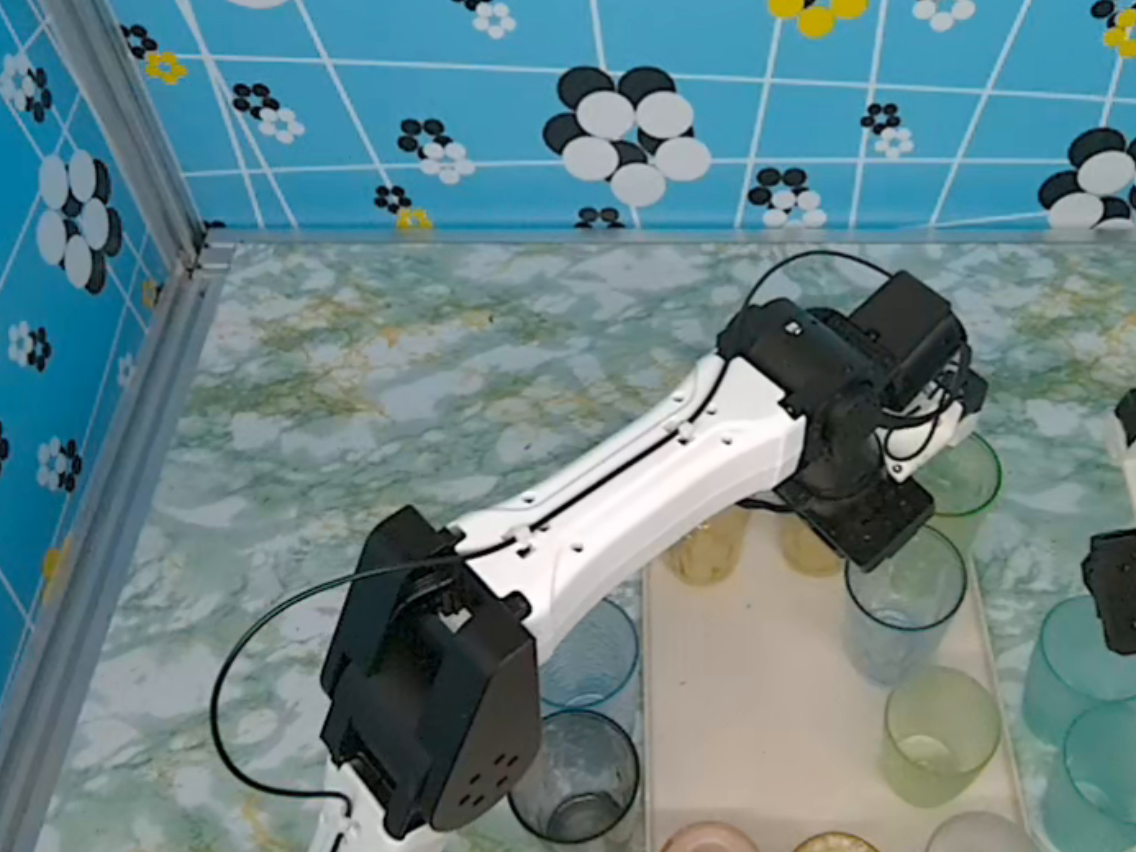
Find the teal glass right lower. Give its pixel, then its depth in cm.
(1123, 774), 82.8 cm
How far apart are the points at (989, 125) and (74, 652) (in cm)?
93.4
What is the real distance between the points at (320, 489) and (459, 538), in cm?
56.7
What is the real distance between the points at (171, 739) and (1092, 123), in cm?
97.3
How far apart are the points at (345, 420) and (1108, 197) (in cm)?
78.9
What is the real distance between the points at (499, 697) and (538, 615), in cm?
3.7
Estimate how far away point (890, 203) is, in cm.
124.4
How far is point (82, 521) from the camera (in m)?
1.081
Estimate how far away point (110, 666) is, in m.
0.947
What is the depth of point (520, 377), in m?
1.125
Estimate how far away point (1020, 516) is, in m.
1.026
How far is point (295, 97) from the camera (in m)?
1.145
